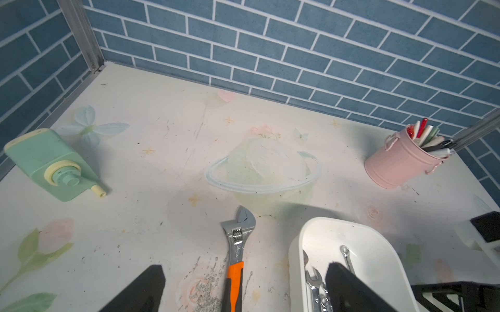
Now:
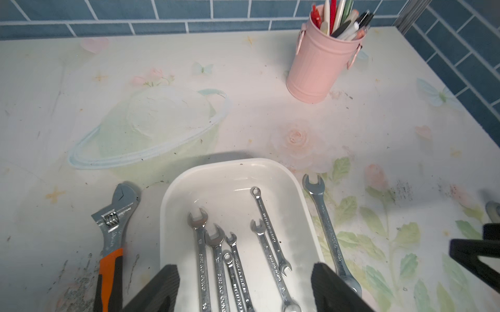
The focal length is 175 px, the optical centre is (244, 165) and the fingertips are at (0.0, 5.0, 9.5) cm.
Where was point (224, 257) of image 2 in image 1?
[321, 300]
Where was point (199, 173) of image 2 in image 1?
[321, 223]
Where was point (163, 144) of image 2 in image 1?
[271, 185]
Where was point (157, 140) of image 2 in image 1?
[267, 180]
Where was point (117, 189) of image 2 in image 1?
[241, 211]
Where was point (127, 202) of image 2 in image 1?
[250, 224]
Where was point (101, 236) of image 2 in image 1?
[226, 245]
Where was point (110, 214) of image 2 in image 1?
[236, 229]
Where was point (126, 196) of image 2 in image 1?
[249, 219]
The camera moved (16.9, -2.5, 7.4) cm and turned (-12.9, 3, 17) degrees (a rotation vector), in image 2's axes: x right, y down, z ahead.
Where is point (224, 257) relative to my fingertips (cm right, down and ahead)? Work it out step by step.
In image 1: (321, 300)
Lens distortion: small
With the camera's turn undone = (321, 300) rotated by (12.9, -3, -17) degrees = (328, 222)
Parallax in x = 328 − 224 = 104 px
Pixels from centre = 328 − 244 = 84 px
Depth = (focal length × move right − pixels from centre × move ahead) / parallax = (175 × 16.9 − 84 × 7.4) / 104 = (2957.5 − 621.6) / 104 = 2335.9 / 104 = 22.5 cm
Right of the camera ≈ -2.6 cm
Down from the camera ≈ 11.0 cm
Offset = (right, down, depth) − fingertips = (-2.6, 11.0, 22.5) − (0.0, 5.0, 9.5) = (-2.6, 6.0, 13.0) cm
Between the fingers? no
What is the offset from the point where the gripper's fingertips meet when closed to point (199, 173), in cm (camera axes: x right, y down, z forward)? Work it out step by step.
In image 1: (321, 223)
Lens distortion: small
With the camera's turn undone = (321, 223) rotated by (12.9, -3, -17) degrees = (315, 159)
Parallax in x = 315 − 199 = 116 px
Pixels from centre = 315 − 244 = 71 px
Depth = (focal length × move right − pixels from centre × move ahead) / parallax = (175 × 16.9 − 71 × 7.4) / 116 = (2957.5 − 525.4) / 116 = 2432.1 / 116 = 21.0 cm
Right of the camera = (x − centre x) × depth / focal length = (199 − 244) × 21.0 / 175 = -5.4 cm
Down from the camera = (y − centre y) × depth / focal length = (173 − 165) × 21.0 / 175 = 1.0 cm
Offset = (right, down, depth) − fingertips = (-5.4, 1.0, 21.0) − (0.0, 5.0, 9.5) = (-5.4, -4.0, 11.5) cm
Between the fingers? no
